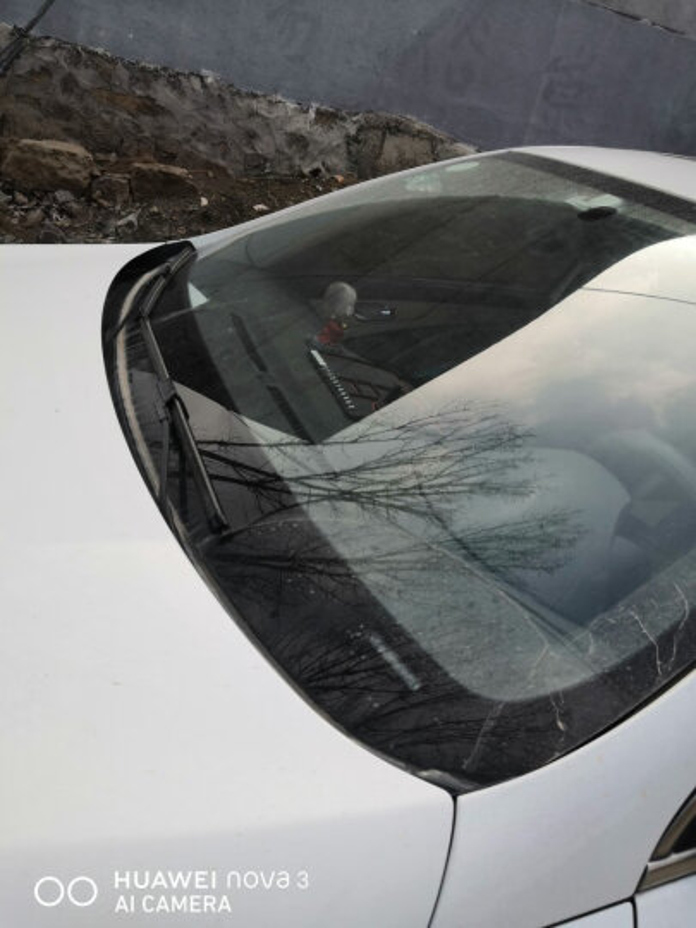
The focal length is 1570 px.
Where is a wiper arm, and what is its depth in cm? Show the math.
Pixel: (174, 402)
Edge pixels: (157, 268), (215, 530)
Apparent size = √((215 − 157)² + (530 − 268)²) = 268 px
Actual size ≈ 48.4 cm
Distance from the camera = focal length × actual size ÷ apparent size = 1570 × 48.4 ÷ 268 = 283.5 cm
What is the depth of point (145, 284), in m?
3.443
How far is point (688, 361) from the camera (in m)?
2.816
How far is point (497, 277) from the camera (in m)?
3.159
